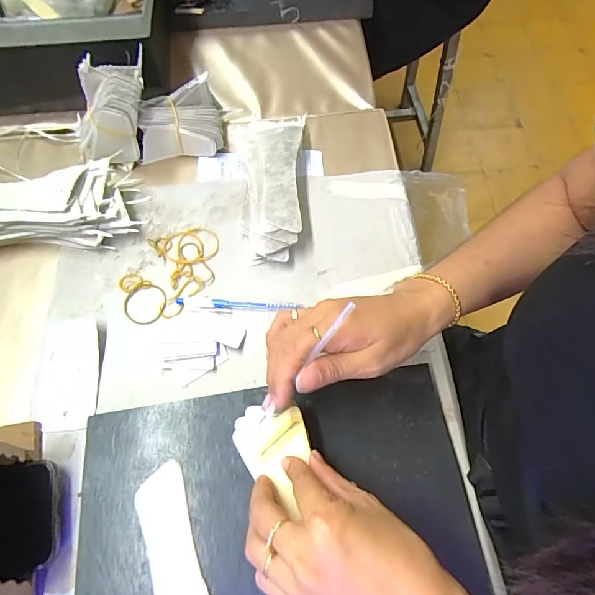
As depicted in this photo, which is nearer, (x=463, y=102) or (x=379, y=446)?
(x=379, y=446)

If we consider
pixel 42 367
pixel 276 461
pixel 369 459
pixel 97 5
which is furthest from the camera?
pixel 97 5

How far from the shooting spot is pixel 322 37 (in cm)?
61.2

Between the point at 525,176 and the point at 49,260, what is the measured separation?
1.592m

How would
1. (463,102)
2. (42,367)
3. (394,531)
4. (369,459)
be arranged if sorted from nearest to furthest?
(394,531), (369,459), (42,367), (463,102)

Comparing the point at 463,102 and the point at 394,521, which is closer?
the point at 394,521

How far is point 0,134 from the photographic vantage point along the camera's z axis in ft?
1.727

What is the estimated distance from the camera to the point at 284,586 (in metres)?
0.242

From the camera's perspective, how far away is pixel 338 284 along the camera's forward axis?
0.432 meters

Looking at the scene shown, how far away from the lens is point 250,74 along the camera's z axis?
1.877 feet

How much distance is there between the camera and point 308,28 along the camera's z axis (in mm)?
622

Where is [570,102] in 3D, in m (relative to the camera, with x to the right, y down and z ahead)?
(1.012, -0.724, 1.543)

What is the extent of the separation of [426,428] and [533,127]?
1567mm

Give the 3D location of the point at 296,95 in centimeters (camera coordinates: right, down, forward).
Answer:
(-0.1, -27.6, 56.7)

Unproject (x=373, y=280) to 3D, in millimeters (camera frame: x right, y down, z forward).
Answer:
(79, -18, 434)

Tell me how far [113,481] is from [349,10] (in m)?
0.689

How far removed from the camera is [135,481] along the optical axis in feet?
1.111

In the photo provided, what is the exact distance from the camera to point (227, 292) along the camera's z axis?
42.8 centimetres

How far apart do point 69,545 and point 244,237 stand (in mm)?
317

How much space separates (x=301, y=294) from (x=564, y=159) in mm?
1568

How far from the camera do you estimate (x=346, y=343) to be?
0.918 ft

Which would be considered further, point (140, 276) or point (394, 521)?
point (140, 276)

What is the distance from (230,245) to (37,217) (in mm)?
194
